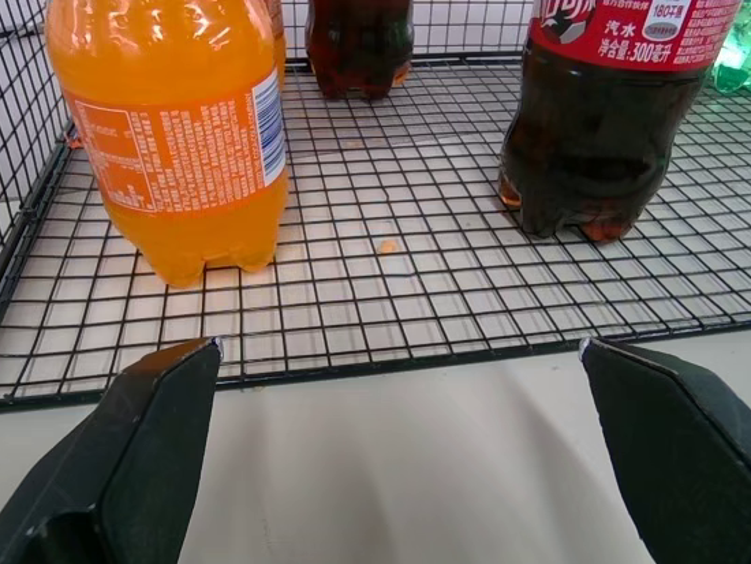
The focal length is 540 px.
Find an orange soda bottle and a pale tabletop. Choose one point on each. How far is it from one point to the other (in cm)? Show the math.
Orange soda bottle: at (175, 137), depth ≈ 15.2 cm
Pale tabletop: at (385, 463), depth ≈ 14.5 cm
Offset in the image plane ≈ 10.8 cm
Depth offset = 15.2 - 14.5 = 0.7 cm
Straight-line distance = √(offset in the image plane² + depth offset²) = √(10.8² + 0.7²) = 10.8 cm
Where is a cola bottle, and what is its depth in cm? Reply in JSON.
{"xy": [604, 118], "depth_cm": 17.9}
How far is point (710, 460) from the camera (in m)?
0.068
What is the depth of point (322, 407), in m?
0.158
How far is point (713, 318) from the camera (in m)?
0.193
